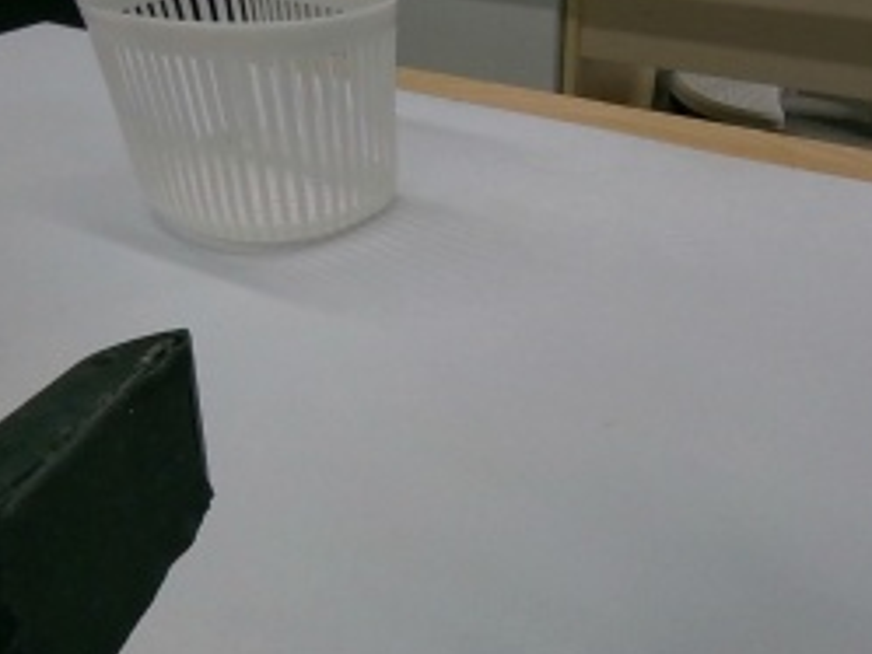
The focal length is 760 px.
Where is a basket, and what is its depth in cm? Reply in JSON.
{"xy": [243, 47], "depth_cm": 27.4}
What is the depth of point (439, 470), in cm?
22.2
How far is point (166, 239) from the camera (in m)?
0.34
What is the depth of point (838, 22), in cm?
126.7
